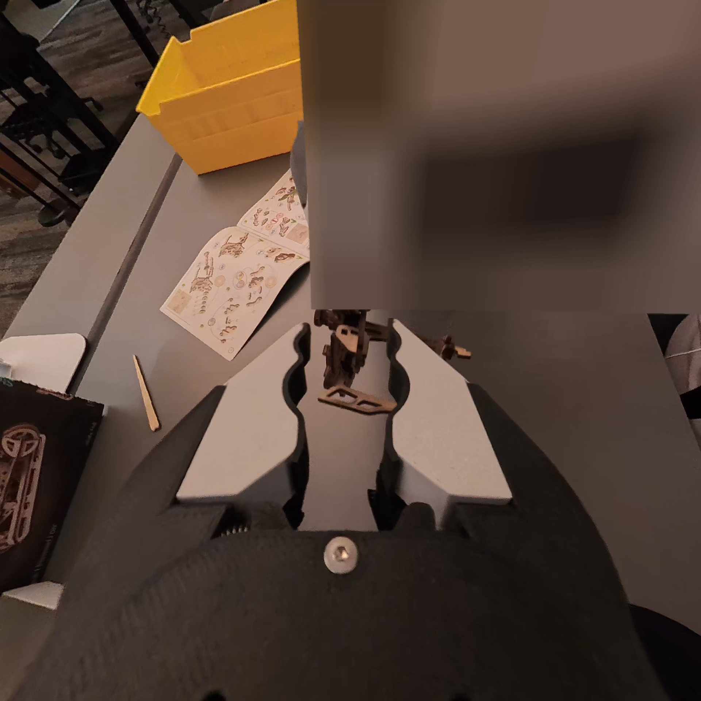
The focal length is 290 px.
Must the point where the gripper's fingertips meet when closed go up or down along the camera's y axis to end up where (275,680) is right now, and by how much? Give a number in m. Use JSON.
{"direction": "down", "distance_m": 0.057}

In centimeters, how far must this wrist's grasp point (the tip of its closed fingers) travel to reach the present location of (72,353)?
40.6

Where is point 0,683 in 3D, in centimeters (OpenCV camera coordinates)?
(-26.9, 25.6, 22.6)

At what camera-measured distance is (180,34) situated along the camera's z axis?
2.837 meters

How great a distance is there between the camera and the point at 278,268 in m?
0.338

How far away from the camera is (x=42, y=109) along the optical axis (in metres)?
1.339

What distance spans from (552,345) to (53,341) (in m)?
0.573

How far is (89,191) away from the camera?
194.6cm

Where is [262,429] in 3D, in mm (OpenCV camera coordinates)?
(-24, 21, 79)

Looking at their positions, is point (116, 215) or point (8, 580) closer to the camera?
point (8, 580)

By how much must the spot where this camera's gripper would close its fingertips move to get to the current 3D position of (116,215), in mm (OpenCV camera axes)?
(-383, -206, 330)

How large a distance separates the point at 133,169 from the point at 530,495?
2.413ft

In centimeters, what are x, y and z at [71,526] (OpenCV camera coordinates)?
(-26.1, 16.4, 27.5)

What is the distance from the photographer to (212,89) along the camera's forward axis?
369mm

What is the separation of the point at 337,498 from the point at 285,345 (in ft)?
0.569

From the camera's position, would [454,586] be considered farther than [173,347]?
No

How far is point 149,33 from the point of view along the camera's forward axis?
3020 mm

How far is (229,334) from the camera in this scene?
0.328 metres

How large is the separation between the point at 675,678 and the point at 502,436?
0.209 metres

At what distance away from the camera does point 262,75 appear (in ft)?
1.170

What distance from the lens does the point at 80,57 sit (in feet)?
10.522

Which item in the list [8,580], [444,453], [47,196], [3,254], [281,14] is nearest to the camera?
[444,453]

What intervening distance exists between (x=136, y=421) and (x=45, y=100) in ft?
8.237

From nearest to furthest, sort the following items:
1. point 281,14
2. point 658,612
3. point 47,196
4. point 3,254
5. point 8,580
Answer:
point 658,612 → point 8,580 → point 281,14 → point 3,254 → point 47,196

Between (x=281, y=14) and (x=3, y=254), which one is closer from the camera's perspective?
(x=281, y=14)

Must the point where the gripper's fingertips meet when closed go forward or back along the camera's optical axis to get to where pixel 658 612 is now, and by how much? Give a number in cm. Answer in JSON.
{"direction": "forward", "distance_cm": 2.2}

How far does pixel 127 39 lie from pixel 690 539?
5.209 metres
